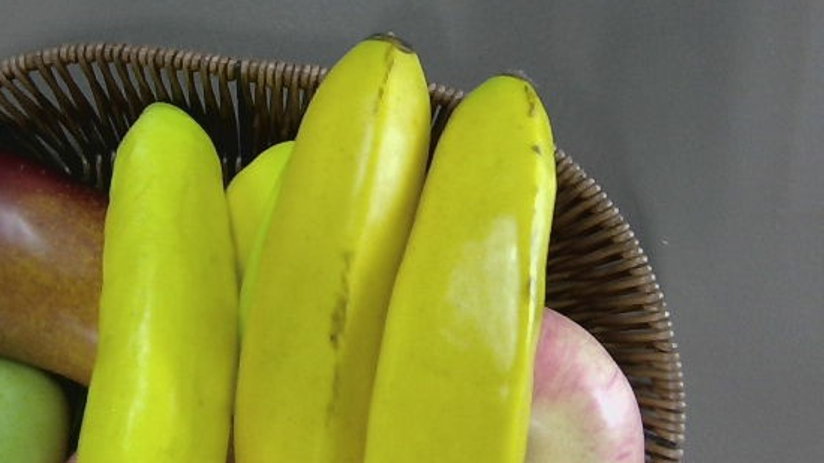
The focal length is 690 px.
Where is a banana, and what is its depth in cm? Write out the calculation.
Location: (450, 414)
Opposite edges: (393, 294), (541, 312)
Size in pixels = √((541 − 393)² + (312 − 294)²) = 149 px
Actual size ≈ 3.7 cm
Depth = focal length × actual size ÷ size in pixels = 690 × 3.7 ÷ 149 = 17.1 cm
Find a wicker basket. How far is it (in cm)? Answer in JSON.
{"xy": [60, 107], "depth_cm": 26.6}
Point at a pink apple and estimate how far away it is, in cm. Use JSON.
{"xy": [586, 436], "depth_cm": 19.1}
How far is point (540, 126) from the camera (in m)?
0.20
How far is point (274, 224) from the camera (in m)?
0.20
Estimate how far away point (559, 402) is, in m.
0.19
